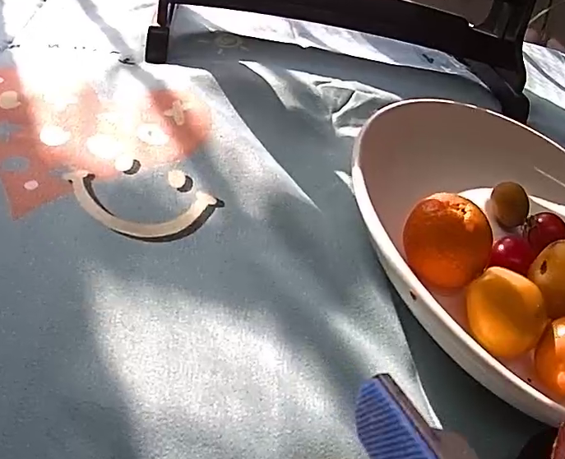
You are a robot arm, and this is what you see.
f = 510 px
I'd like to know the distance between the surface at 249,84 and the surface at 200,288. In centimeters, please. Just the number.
18.3
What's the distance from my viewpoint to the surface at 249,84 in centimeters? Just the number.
34.8
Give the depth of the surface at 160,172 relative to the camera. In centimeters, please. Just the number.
26.7
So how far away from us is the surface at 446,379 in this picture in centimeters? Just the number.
21.7
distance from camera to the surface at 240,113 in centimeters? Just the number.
32.5
